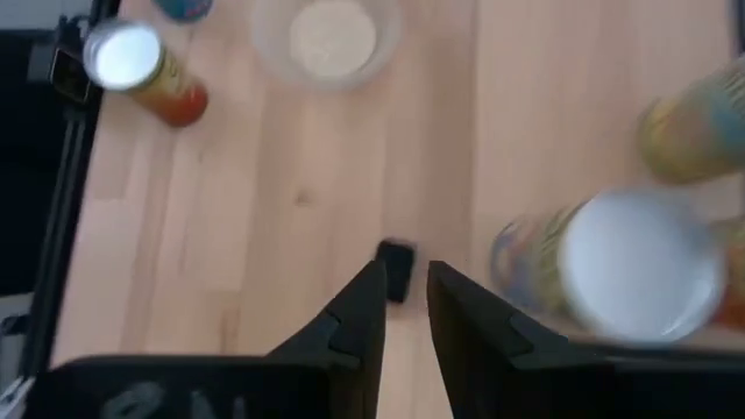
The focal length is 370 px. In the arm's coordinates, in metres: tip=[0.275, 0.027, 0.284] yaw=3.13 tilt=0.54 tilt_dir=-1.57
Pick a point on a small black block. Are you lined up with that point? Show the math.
Small black block: pixel (396, 268)
Where the gripper would land: (381, 275)
Gap right in the image ≈ 0.014 m
Gap up in the image ≈ 0.007 m
Image right, in the arm's axes = (cos(yaw), sin(yaw)) = (cos(3.13), sin(3.13)) = (-1.000, 0.012)
Image up, in the arm's axes = (-sin(yaw), cos(yaw)) = (-0.012, -1.000)
Move = gap right * image right + gap up * image up = 0.014 * (-1.000, 0.012) + 0.007 * (-0.012, -1.000) = (-0.014, -0.007) m
New position = tip + move = (0.275, 0.027) + (-0.014, -0.007) = (0.261, 0.020) m
Distance to move = sqrt((-0.014)^2 + (-0.007)^2) = 0.016 m
Lined up (within 0.02 m)? 0.016 < 0.02, so yes
